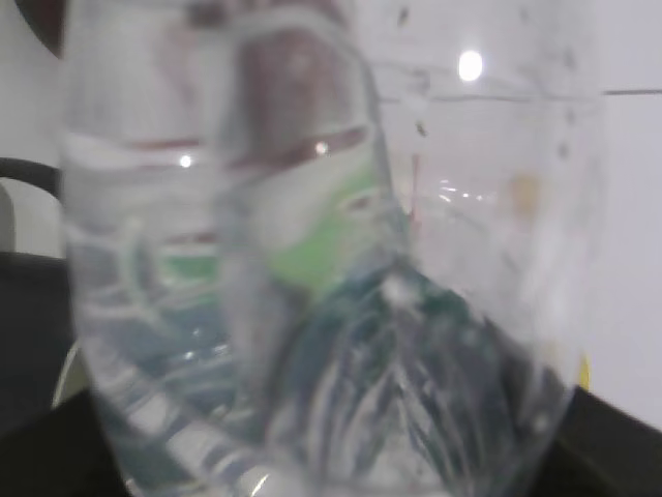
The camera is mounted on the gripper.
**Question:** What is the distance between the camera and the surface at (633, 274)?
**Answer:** ~354 mm.

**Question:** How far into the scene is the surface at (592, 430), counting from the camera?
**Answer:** ~68 mm.

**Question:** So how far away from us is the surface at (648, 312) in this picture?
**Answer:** ~351 mm.

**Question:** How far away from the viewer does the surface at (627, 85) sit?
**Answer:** ~366 mm.

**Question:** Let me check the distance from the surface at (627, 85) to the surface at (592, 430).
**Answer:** ~370 mm.

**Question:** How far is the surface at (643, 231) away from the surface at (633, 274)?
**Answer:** ~31 mm.

